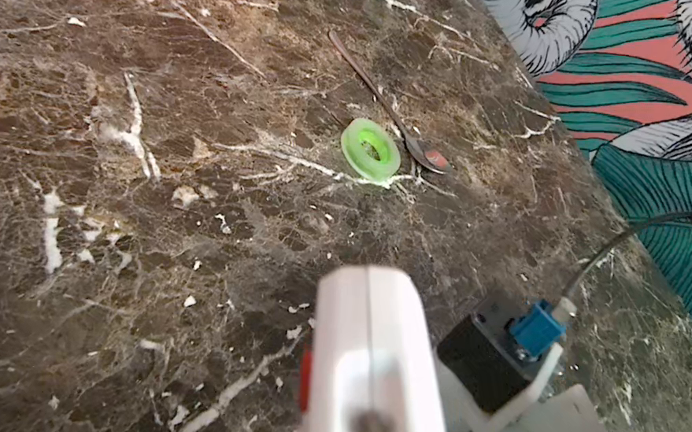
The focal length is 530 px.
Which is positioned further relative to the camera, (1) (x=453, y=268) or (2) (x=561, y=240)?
(2) (x=561, y=240)

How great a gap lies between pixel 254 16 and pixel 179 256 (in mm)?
227

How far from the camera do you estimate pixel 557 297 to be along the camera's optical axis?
49.4 cm

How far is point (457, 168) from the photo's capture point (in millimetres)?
502

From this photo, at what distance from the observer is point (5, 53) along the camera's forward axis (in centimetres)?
27.9

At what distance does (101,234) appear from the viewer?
26.3 centimetres

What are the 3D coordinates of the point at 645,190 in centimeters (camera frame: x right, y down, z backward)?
(43.3, -3.7, -75.1)

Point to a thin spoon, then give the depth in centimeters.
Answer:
(423,151), 46.7 centimeters

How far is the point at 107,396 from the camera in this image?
9.07 inches

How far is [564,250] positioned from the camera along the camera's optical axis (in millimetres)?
547

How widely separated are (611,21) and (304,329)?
0.70 meters

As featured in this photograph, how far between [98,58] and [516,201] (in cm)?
39.9

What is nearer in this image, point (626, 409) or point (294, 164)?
point (294, 164)

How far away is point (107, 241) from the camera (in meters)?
0.26

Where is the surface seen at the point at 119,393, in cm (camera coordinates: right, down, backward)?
(-9.6, 6.9, -23.4)

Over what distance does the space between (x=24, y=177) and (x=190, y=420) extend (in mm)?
131

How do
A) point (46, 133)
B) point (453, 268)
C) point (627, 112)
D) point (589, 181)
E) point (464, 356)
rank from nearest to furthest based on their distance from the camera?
1. point (464, 356)
2. point (46, 133)
3. point (453, 268)
4. point (589, 181)
5. point (627, 112)

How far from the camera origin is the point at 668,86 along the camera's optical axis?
716mm
